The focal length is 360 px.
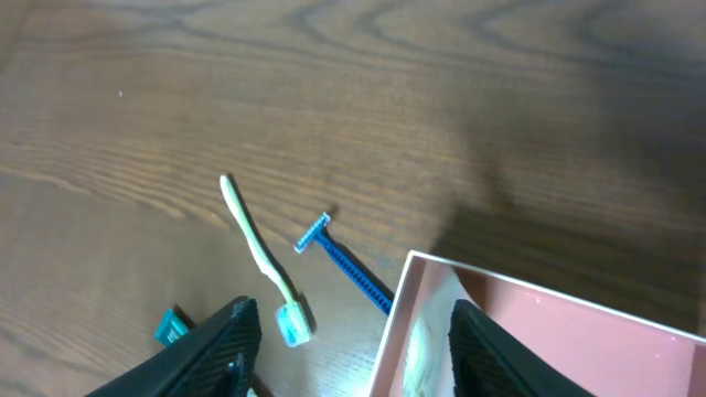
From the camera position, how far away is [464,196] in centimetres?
31.1

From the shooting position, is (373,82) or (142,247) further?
(142,247)

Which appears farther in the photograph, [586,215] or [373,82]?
[373,82]

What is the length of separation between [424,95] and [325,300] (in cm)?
21.4

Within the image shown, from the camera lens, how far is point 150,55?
47.6cm

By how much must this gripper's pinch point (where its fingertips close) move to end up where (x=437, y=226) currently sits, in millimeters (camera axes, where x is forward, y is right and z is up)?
(218, 77, 9)

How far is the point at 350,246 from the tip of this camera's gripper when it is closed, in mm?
238

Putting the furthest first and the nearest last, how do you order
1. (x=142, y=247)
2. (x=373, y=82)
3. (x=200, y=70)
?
(x=200, y=70) > (x=142, y=247) > (x=373, y=82)

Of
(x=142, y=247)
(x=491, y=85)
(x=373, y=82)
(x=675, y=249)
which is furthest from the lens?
(x=142, y=247)

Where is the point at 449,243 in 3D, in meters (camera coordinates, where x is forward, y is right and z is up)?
(0.306, 0.085, -0.040)

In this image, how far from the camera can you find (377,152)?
1.132ft

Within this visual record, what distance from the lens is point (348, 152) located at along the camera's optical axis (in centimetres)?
35.5

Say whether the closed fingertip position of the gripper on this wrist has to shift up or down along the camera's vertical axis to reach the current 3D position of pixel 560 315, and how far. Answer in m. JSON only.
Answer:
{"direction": "down", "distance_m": 0.055}

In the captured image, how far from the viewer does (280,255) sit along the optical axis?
351 millimetres

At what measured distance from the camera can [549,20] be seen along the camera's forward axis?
1.058 feet

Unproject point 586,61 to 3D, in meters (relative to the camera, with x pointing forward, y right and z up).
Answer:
(0.305, 0.204, 0.117)

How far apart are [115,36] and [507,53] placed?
20.58 inches

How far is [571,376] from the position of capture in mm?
258

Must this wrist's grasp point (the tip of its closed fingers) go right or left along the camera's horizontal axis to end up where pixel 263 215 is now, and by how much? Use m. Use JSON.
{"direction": "left", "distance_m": 0.089}

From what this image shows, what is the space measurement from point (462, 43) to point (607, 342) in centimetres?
27.9

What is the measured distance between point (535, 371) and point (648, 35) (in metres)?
0.358

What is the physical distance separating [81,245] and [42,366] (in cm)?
14.2

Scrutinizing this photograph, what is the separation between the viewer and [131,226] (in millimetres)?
419

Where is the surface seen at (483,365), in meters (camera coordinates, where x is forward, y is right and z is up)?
(0.072, 0.027, -0.034)

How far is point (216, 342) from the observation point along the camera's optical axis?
0.072m

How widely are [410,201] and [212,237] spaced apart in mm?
213

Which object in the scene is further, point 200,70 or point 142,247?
point 200,70
